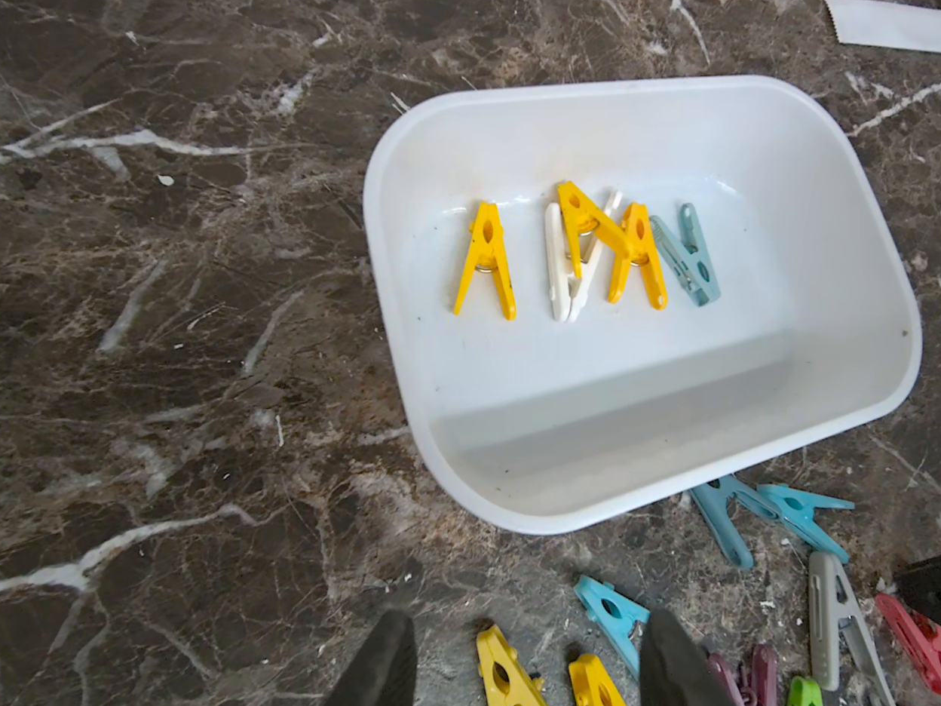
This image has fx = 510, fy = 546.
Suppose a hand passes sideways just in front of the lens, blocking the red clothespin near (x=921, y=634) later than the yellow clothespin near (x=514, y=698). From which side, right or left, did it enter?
Left
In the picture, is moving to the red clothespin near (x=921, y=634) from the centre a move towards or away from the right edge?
Towards
